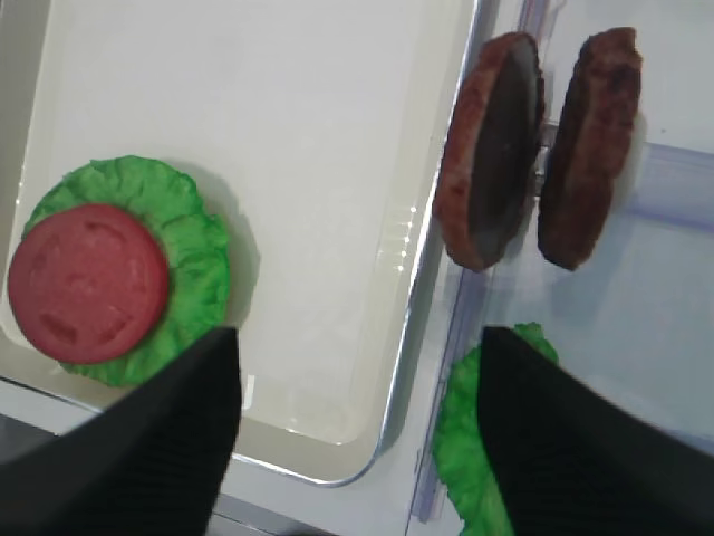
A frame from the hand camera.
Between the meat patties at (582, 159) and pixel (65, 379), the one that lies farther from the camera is pixel (65, 379).
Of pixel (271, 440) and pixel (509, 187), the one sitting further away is pixel (271, 440).
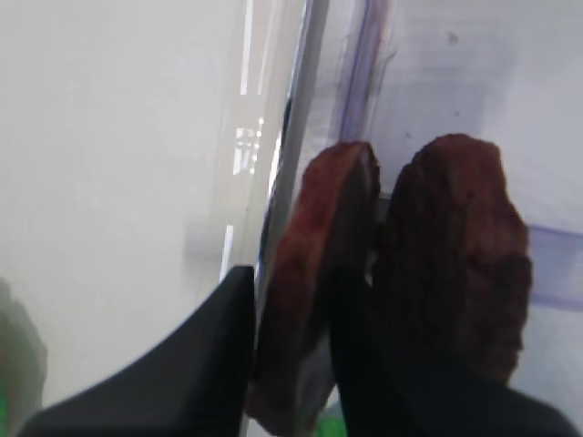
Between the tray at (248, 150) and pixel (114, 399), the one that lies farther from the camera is the tray at (248, 150).
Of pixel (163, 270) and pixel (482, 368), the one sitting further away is pixel (163, 270).
